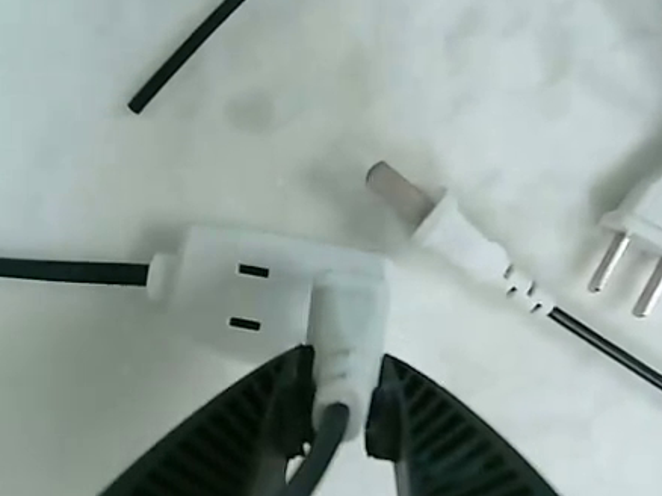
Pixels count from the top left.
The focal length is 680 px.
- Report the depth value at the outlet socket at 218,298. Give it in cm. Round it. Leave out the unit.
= 16
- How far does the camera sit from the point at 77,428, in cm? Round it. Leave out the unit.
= 17
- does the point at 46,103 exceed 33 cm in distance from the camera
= no
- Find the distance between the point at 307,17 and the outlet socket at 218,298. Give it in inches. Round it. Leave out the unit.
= 3
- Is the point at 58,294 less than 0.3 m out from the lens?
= yes
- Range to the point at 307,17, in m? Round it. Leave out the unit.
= 0.17
